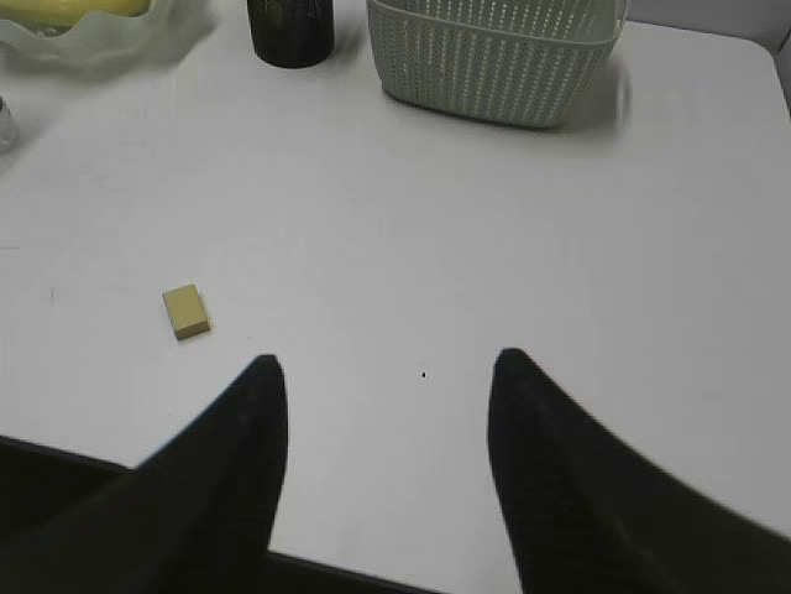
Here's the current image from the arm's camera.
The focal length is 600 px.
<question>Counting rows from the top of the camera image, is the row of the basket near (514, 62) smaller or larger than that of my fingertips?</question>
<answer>The row number is smaller for the basket near (514, 62).</answer>
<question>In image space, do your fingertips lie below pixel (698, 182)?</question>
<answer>Yes.</answer>
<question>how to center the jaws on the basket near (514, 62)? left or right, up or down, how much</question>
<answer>Move the gripper 9.9 cm right and 2.9 cm up.</answer>
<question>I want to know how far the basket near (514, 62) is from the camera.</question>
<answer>Around 45.5 cm.</answer>
